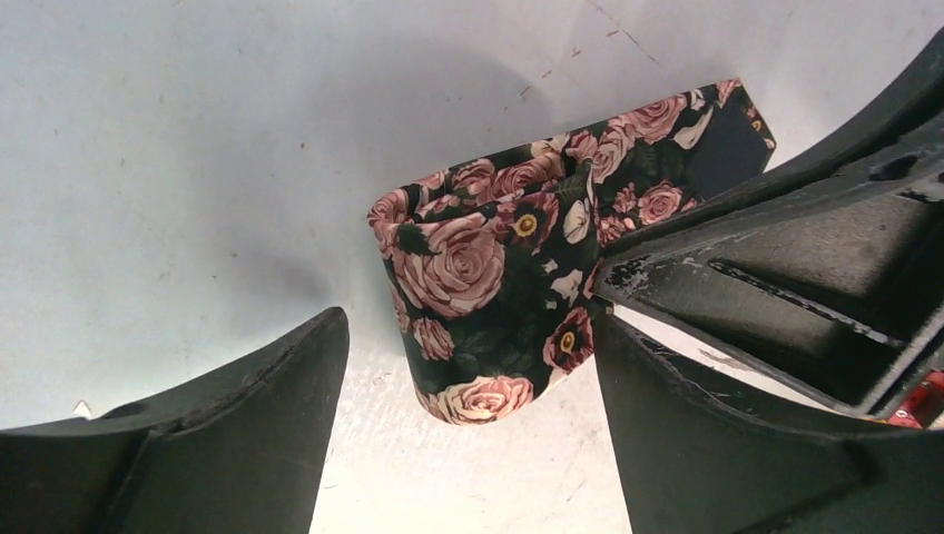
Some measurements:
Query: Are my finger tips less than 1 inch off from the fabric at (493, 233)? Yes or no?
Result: No.
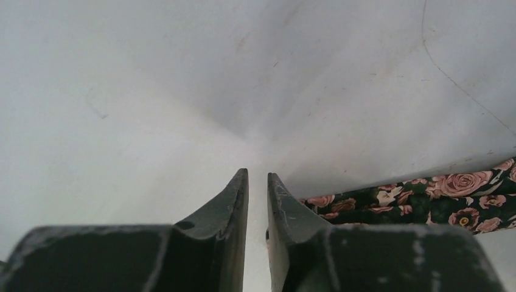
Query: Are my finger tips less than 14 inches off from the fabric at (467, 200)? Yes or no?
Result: Yes.
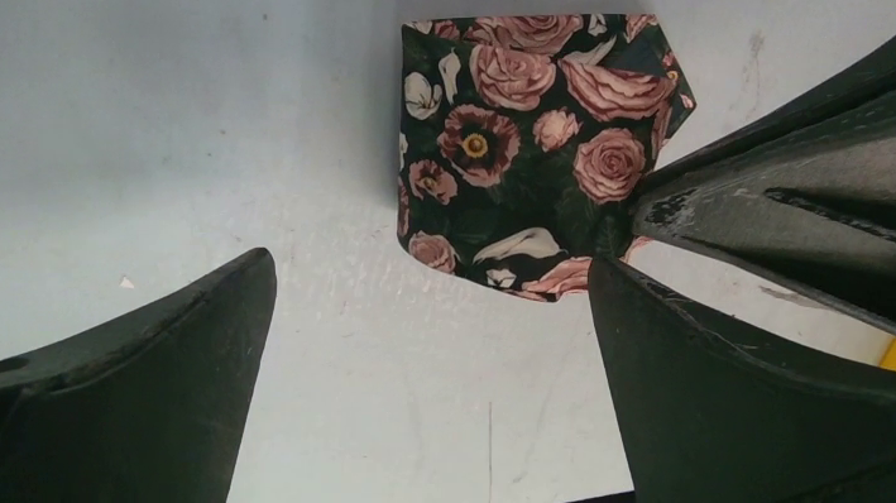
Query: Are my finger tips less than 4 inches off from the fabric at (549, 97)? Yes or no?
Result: Yes.
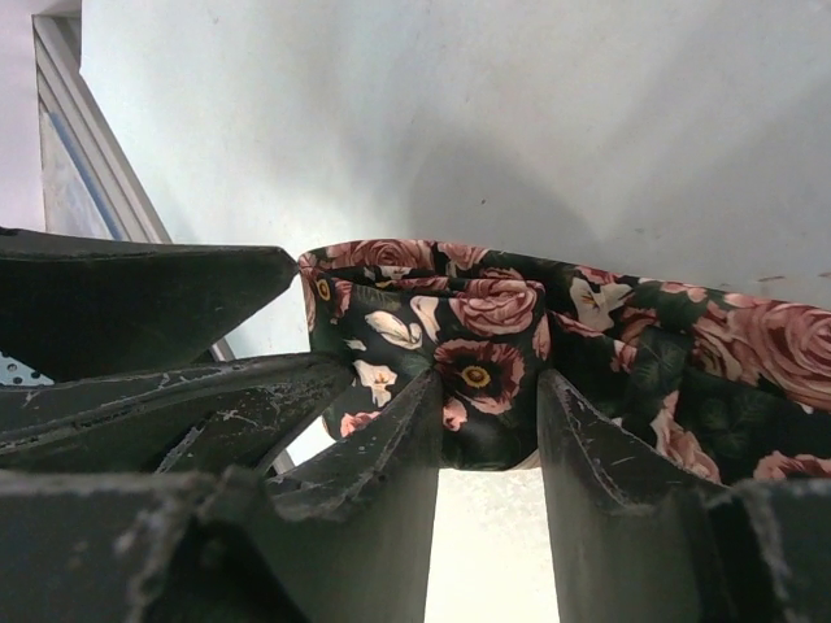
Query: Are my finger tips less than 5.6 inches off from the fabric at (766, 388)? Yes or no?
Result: Yes.
